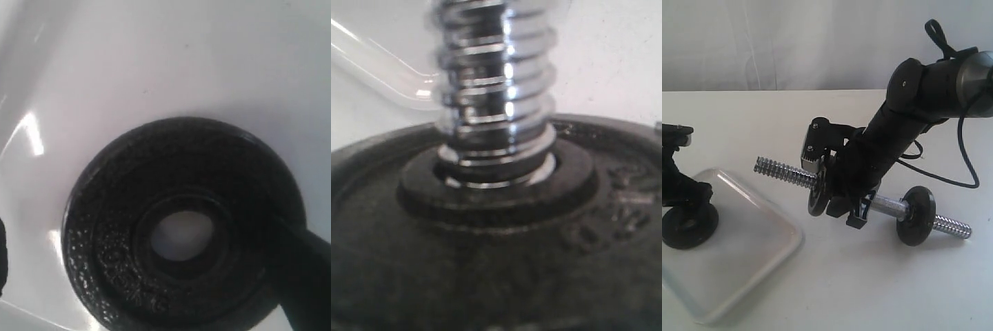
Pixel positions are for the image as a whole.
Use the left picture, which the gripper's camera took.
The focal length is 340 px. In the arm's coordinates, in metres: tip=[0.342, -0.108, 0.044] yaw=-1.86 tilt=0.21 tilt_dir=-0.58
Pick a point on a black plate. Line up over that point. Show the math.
Black plate: pixel (121, 228)
Going straight down, the gripper lands at: (136, 232)
Gap right in the image ~ -0.006 m
Gap up in the image ~ 0.001 m
Image right, in the arm's axes = (cos(yaw), sin(yaw)) = (cos(-1.86), sin(-1.86)) = (-0.285, -0.958)
Image up, in the arm's axes = (-sin(yaw), cos(yaw)) = (0.958, -0.285)
Move = gap right * image right + gap up * image up = -0.006 * (-0.285, -0.958) + 0.001 * (0.958, -0.285) = (0.003, 0.005) m
Target = tip + move = (0.342, -0.108) + (0.003, 0.005) = (0.345, -0.103) m
Length of the move = sqrt(0.003**2 + 0.005**2) = 0.006 m
Already lined up (within 0.02 m)? 0.006 < 0.02, so yes
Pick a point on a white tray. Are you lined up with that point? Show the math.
White tray: pixel (121, 69)
Going straight down, the gripper lands at: (136, 232)
Gap right in the image ~ -0.005 m
Gap up in the image ~ 0.061 m
Image right, in the arm's axes = (cos(yaw), sin(yaw)) = (cos(-1.86), sin(-1.86)) = (-0.285, -0.958)
Image up, in the arm's axes = (-sin(yaw), cos(yaw)) = (0.958, -0.285)
Move = gap right * image right + gap up * image up = -0.005 * (-0.285, -0.958) + 0.061 * (0.958, -0.285) = (0.060, -0.013) m
Target = tip + move = (0.342, -0.108) + (0.060, -0.013) = (0.402, -0.121) m
Length of the move = sqrt(0.060**2 + (-0.013)**2) = 0.061 m
Lined up (within 0.02 m)? 0.061 >= 0.02, so no
